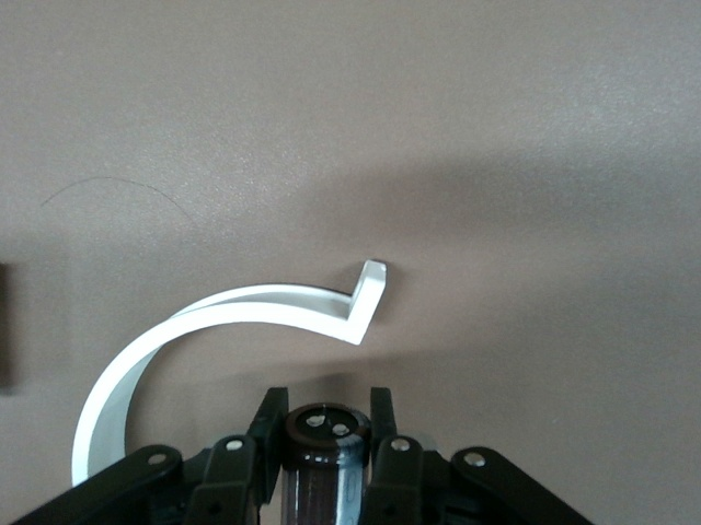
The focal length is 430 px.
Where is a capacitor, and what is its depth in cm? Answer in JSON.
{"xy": [323, 461], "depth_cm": 12.1}
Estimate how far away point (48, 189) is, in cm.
17.2
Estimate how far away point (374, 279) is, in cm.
14.7
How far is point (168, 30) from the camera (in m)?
0.16
